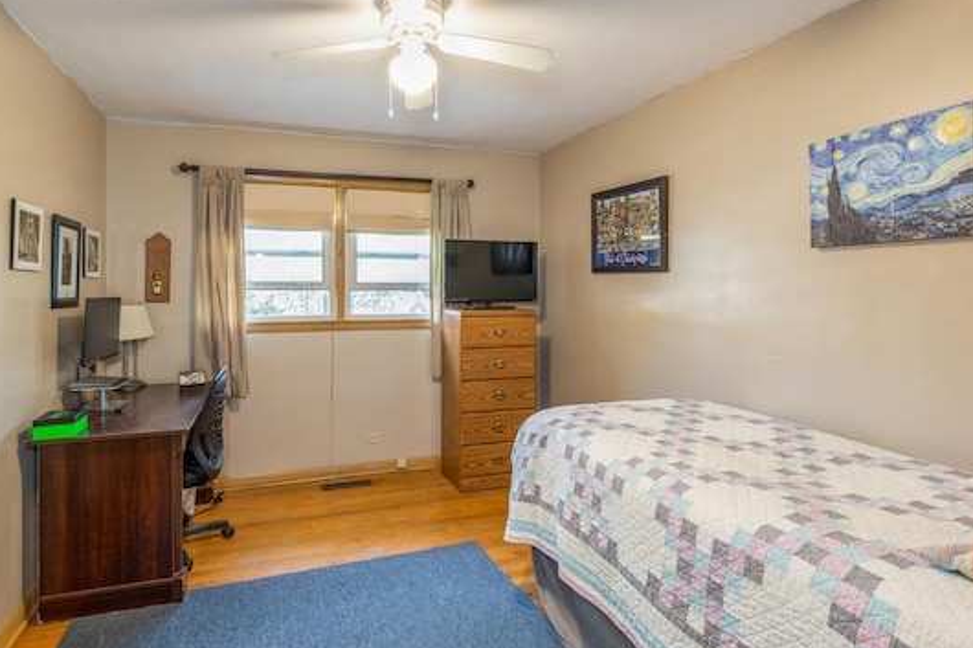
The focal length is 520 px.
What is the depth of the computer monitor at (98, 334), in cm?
269.9
